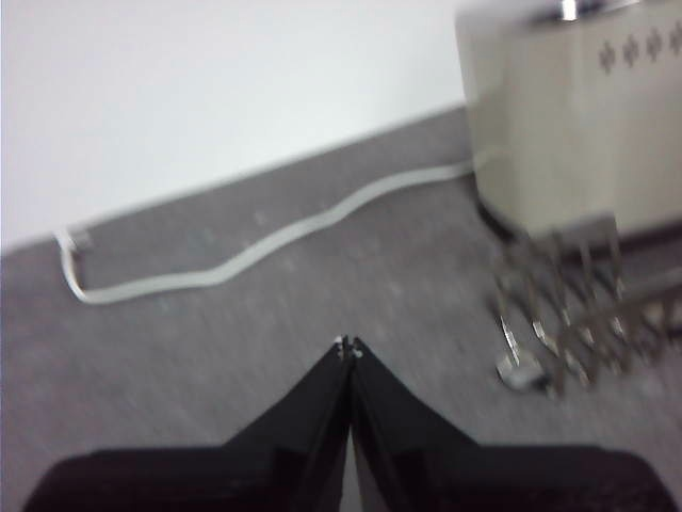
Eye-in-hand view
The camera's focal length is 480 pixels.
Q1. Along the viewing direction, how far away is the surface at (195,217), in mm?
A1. 634 mm

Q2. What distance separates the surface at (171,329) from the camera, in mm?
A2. 419 mm

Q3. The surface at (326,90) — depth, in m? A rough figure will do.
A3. 0.73 m

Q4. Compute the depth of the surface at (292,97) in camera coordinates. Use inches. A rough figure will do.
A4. 28 in

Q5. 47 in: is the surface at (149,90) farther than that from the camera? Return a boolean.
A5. False

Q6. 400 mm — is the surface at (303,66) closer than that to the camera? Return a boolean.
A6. False

